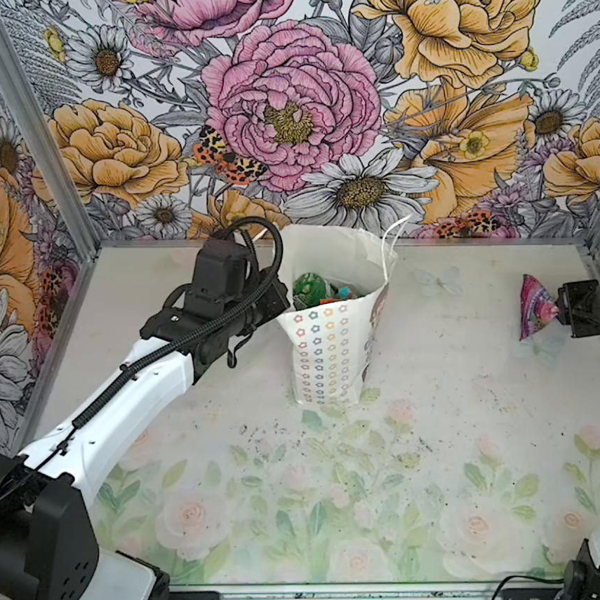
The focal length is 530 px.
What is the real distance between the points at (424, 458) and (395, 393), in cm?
13.2
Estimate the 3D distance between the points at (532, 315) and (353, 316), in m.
0.42
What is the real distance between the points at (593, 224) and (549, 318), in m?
0.37
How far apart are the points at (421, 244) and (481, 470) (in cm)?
56.5
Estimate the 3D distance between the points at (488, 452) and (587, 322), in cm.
29.0
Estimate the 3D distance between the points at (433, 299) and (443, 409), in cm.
25.8
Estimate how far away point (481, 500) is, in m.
0.87
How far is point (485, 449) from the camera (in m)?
0.93
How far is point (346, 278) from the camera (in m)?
1.01
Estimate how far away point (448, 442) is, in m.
0.93
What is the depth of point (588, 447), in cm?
92.8
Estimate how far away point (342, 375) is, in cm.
90.1
